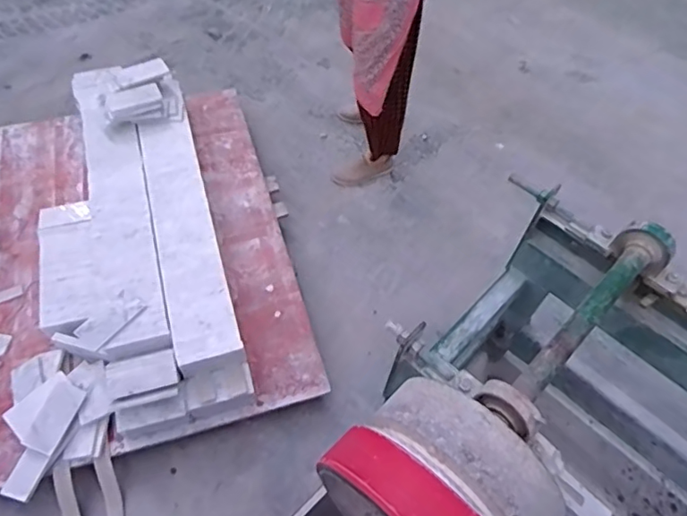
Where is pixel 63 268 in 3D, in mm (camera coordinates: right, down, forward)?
(-742, 27, 1383)

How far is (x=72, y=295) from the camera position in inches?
52.79

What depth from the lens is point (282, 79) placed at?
2125 mm

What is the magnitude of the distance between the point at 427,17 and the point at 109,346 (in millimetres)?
1938

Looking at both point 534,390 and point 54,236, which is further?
point 54,236

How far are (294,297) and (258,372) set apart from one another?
0.233m

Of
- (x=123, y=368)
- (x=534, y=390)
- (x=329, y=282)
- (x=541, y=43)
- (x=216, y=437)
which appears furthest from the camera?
(x=541, y=43)

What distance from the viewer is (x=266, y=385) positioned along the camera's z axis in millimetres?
1348

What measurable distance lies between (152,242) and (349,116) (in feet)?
3.101

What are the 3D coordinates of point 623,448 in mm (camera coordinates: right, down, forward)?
(723, 492, 1390)

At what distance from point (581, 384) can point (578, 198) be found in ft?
2.668

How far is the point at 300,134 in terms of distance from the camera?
1.947m

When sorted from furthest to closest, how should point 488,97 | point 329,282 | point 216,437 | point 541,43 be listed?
point 541,43, point 488,97, point 329,282, point 216,437

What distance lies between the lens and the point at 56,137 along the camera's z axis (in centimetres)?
175.9

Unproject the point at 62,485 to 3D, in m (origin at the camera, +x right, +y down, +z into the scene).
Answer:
(-0.638, 0.515, 1.186)

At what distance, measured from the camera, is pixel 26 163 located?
168.9 cm

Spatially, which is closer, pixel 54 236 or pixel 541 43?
pixel 54 236

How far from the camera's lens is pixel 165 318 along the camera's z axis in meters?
1.242

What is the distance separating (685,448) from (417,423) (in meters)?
0.900

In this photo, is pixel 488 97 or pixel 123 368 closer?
pixel 123 368

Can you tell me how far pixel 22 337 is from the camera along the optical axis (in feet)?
4.442

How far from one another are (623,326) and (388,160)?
100.5 centimetres

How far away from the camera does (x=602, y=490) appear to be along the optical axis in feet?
4.433
